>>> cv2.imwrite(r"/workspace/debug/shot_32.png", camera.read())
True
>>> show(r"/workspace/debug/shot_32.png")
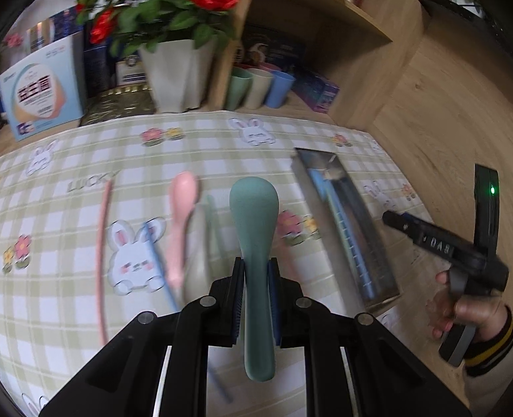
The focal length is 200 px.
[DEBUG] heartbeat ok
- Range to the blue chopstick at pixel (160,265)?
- From the lens, the blue chopstick at pixel (160,265) is about 8.0 in away.
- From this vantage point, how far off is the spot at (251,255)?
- In camera coordinates, the spot at (251,255) has a depth of 4.9 in.
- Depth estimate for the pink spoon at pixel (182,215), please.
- In this image, the depth of the pink spoon at pixel (182,215) is roughly 9.2 in.
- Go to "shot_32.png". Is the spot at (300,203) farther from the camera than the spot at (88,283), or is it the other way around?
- Checking the spot at (300,203) against the spot at (88,283), the farther from the camera turns out to be the spot at (300,203).
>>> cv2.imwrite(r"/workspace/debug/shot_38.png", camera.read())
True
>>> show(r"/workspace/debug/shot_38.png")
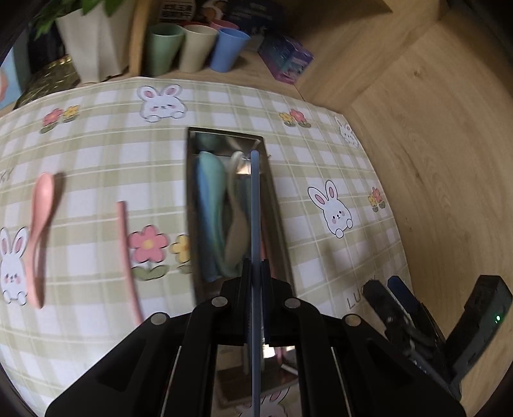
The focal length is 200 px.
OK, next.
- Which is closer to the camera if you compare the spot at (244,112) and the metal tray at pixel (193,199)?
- Depth-wise, of the spot at (244,112) and the metal tray at pixel (193,199), the nearer is the metal tray at pixel (193,199).
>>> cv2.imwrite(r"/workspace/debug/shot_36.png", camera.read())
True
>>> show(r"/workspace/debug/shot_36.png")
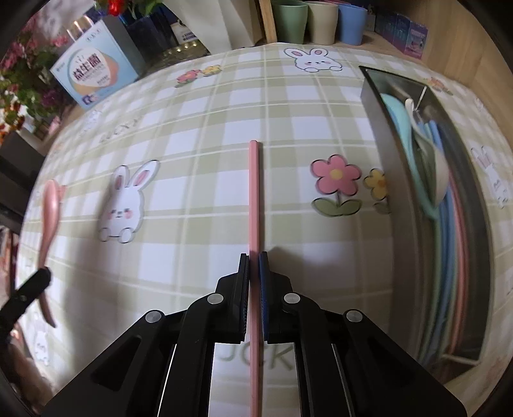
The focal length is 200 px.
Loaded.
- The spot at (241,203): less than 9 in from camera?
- Yes.
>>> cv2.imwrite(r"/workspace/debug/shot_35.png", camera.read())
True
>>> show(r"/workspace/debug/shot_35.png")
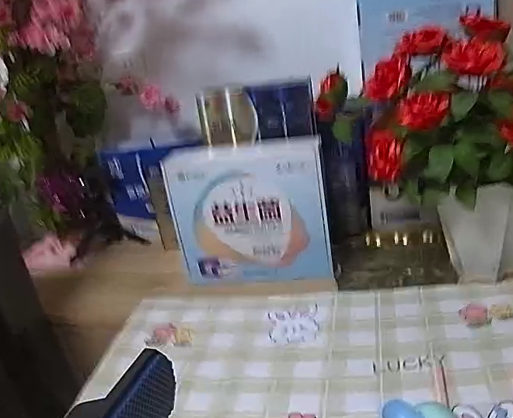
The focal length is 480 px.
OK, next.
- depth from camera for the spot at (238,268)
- The estimated depth of the spot at (238,268) from the camera is 34.2 in.
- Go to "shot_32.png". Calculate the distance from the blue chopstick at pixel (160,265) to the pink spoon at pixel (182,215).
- The distance from the blue chopstick at pixel (160,265) to the pink spoon at pixel (182,215) is 2.6 in.
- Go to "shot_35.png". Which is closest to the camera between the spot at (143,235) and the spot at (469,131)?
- Between the spot at (469,131) and the spot at (143,235), the nearer to the camera turns out to be the spot at (469,131).
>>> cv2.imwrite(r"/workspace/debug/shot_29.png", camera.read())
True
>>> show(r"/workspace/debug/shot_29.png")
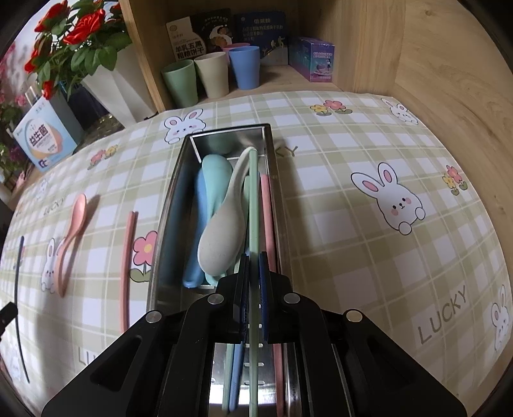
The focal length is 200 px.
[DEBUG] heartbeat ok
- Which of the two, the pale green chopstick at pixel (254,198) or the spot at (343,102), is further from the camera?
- Of the pair the pale green chopstick at pixel (254,198) and the spot at (343,102), the one farther out is the spot at (343,102).
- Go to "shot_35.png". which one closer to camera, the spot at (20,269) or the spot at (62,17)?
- Comparing how far the spot at (20,269) and the spot at (62,17) are from the camera, the nearer is the spot at (62,17).
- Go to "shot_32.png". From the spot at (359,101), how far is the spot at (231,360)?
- Straight-line distance, the spot at (359,101) to the spot at (231,360): 27.2 in.
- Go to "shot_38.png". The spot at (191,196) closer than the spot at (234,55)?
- Yes.
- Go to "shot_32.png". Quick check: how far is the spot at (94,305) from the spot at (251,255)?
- Measured in 3D, the distance from the spot at (94,305) to the spot at (251,255) is 7.5 in.
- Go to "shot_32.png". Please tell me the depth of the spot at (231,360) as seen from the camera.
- The camera is separated from the spot at (231,360) by 6.5 in.
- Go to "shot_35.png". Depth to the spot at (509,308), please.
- The spot at (509,308) has a depth from the camera of 23.8 in.
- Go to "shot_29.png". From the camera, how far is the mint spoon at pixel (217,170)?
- Measured from the camera, the mint spoon at pixel (217,170) is 7.6 in away.
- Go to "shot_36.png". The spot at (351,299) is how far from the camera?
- The camera is separated from the spot at (351,299) by 4.4 in.
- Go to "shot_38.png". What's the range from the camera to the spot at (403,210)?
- The spot at (403,210) has a depth from the camera of 15.0 in.
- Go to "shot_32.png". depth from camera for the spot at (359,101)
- The estimated depth of the spot at (359,101) from the camera is 20.2 in.
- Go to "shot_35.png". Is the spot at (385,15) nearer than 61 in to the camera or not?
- Yes.
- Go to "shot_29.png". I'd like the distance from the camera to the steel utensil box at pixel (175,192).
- The camera sees the steel utensil box at pixel (175,192) at a depth of 6.5 in.
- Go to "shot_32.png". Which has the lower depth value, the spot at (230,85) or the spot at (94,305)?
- In the depth comparison of the spot at (230,85) and the spot at (94,305), the closer one is the spot at (94,305).
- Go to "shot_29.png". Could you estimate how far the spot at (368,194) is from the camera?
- Relative to the camera, the spot at (368,194) sits at a depth of 7.4 in.
